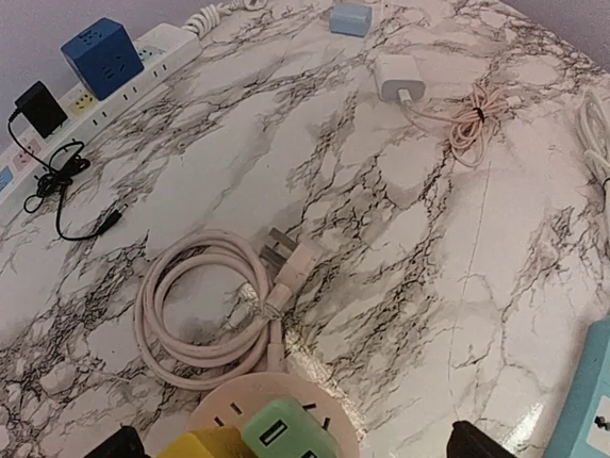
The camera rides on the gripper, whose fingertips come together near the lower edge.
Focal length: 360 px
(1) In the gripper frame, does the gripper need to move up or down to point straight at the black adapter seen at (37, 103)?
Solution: To aim directly at the black adapter seen at (37, 103), the end effector must shift, in its own frame, up.
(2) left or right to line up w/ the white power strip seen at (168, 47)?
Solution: With the gripper as reference, the white power strip seen at (168, 47) sits to the left.
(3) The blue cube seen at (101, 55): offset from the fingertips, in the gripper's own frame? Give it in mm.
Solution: Using the gripper's own axes, the move from the fingertips to the blue cube seen at (101, 55) is 187 mm left, 155 mm up and 272 mm forward.
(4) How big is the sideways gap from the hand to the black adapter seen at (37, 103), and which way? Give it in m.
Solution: Measured sideways from the fingers, the position of the black adapter seen at (37, 103) is 0.255 m left.
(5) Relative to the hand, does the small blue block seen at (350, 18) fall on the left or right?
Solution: Relative to the end effector, the small blue block seen at (350, 18) falls on the right.
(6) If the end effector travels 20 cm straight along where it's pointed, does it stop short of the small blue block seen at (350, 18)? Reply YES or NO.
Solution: YES
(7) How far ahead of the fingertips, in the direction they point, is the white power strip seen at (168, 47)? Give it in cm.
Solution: To be level with the white power strip seen at (168, 47), the gripper must still advance 34.1 cm.
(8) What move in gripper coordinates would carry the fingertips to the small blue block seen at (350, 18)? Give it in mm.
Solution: In the end effector's own frame, reaching the small blue block seen at (350, 18) takes a move of 63 mm right, 196 mm up and 356 mm forward.
